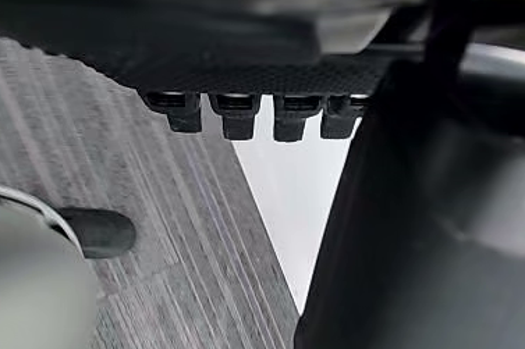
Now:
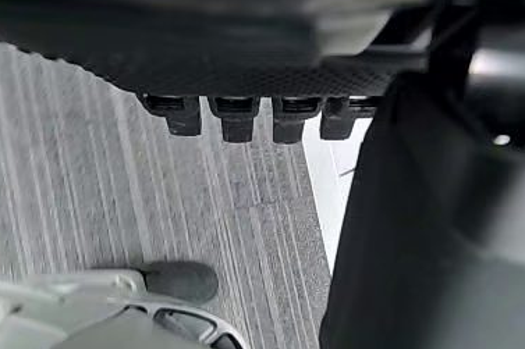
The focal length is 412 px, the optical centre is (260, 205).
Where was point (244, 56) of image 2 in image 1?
on the gripper
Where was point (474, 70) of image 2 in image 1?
moved
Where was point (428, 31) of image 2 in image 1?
on the gripper
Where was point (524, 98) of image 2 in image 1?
on the gripper
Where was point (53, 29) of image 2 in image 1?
on the gripper
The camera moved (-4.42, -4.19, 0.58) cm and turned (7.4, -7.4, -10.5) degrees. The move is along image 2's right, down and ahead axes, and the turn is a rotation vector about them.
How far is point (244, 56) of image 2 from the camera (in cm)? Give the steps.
In image 1: it moves with the camera, so can't triangulate
Depth ≈ 6.1 cm
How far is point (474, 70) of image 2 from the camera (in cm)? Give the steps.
In image 1: it moved, so can't triangulate
Depth ≈ 5.0 cm
